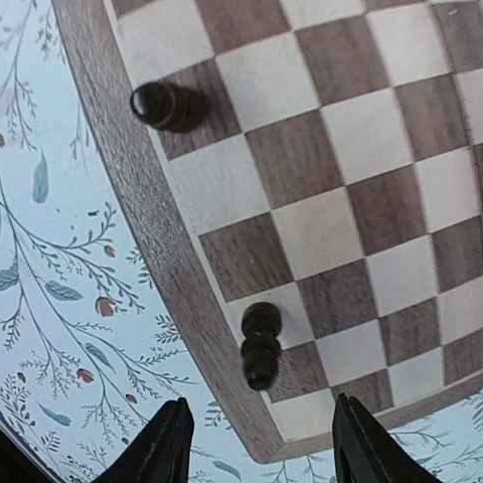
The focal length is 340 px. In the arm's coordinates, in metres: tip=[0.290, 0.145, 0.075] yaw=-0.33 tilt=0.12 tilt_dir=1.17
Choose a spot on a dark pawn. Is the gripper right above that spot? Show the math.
Dark pawn: pixel (166, 106)
Where the gripper would land: (260, 391)
Gap right in the picture ≈ -0.022 m
Gap up in the picture ≈ 0.086 m
Picture right, in the arm's axes = (cos(yaw), sin(yaw)) = (cos(-0.33), sin(-0.33)) = (0.946, -0.324)
Picture up, in the arm's axes = (-sin(yaw), cos(yaw)) = (0.324, 0.946)
Move = gap right × picture right + gap up × picture up = -0.022 × (0.946, -0.324) + 0.086 × (0.324, 0.946) = (0.007, 0.088) m
Target = tip + move = (0.290, 0.145) + (0.007, 0.088) = (0.297, 0.233) m
Distance to move = √(0.007² + 0.088²) = 0.088 m
Lined up (within 0.02 m)? 0.088 ≥ 0.02, so no
